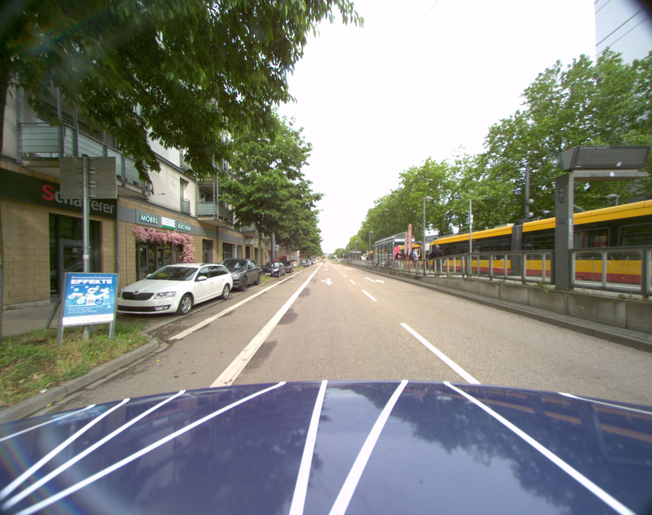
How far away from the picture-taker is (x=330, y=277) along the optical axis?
834 inches

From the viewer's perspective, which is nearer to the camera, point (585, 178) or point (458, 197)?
point (585, 178)

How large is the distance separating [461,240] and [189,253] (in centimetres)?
2061

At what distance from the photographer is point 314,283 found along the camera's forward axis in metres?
16.3

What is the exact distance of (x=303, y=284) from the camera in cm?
1570

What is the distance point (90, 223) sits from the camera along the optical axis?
9040 mm

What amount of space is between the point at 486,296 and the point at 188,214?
16942 millimetres

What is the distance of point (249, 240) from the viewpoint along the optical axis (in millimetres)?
26658

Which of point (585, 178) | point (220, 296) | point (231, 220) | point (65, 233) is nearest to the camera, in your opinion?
point (585, 178)

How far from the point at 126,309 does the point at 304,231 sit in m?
27.6

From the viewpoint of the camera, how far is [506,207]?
2857 cm

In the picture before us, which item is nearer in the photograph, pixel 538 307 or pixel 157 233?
pixel 538 307

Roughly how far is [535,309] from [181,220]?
1708 cm

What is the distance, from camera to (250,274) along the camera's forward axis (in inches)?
504

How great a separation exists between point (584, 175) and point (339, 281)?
529 inches

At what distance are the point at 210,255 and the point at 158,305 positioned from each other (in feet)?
45.6

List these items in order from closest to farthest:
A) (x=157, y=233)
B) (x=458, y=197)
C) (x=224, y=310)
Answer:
(x=224, y=310), (x=157, y=233), (x=458, y=197)

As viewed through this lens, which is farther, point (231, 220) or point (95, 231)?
point (231, 220)

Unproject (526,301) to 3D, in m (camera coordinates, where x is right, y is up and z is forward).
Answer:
(5.26, -1.16, 6.20)

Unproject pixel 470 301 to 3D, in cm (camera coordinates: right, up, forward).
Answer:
(482, -147, 789)

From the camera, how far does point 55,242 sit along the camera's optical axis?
8.22m

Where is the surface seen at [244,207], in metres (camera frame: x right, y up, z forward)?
(-5.93, 3.65, 17.40)

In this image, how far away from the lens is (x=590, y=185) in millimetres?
5403
